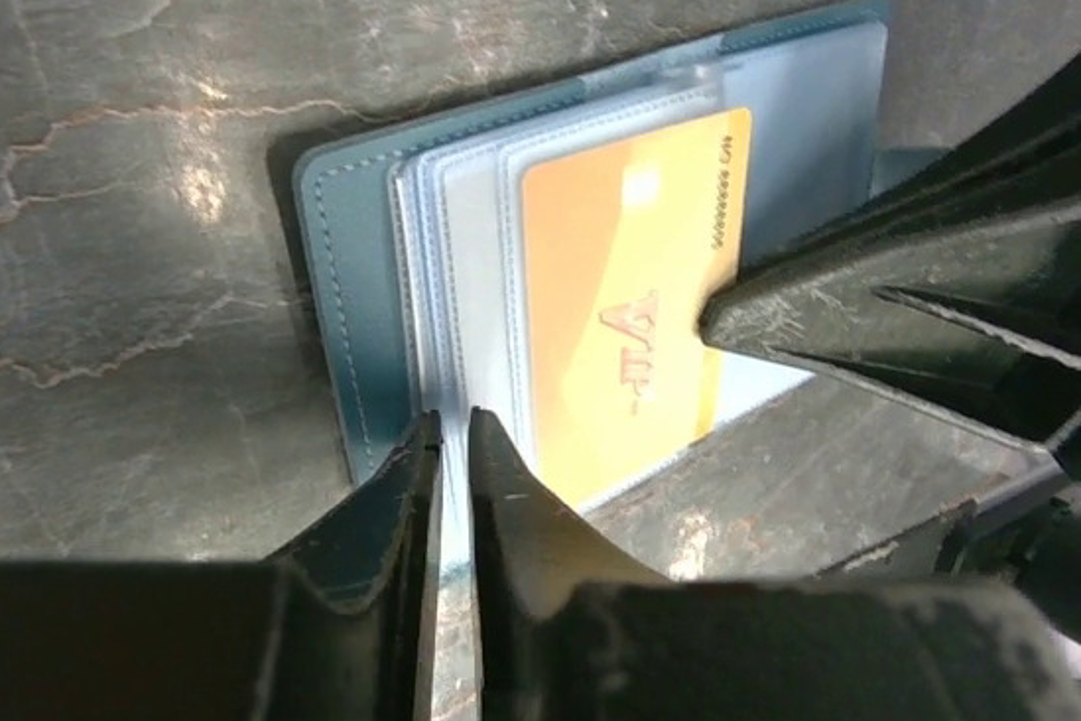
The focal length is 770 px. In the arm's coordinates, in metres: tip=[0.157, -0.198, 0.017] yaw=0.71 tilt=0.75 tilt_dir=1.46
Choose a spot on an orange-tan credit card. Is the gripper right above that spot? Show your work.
Orange-tan credit card: pixel (633, 221)
Going straight down, the gripper lands at: (423, 414)
Offset right in the picture ~ 0.041 m
Offset up in the picture ~ 0.037 m
Picture right, in the arm's axes = (cos(yaw), sin(yaw)) = (cos(0.71), sin(0.71)) = (0.758, 0.652)
Picture up, in the arm's axes = (-sin(yaw), cos(yaw)) = (-0.652, 0.758)
Move = offset right * picture right + offset up * picture up = 0.041 * (0.758, 0.652) + 0.037 * (-0.652, 0.758) = (0.007, 0.055) m
Goal = tip + move = (0.157, -0.198) + (0.007, 0.055) = (0.164, -0.143) m
Distance to move = sqrt(0.007**2 + 0.055**2) = 0.055 m
Lined up (within 0.02 m)? 0.055 >= 0.02, so no
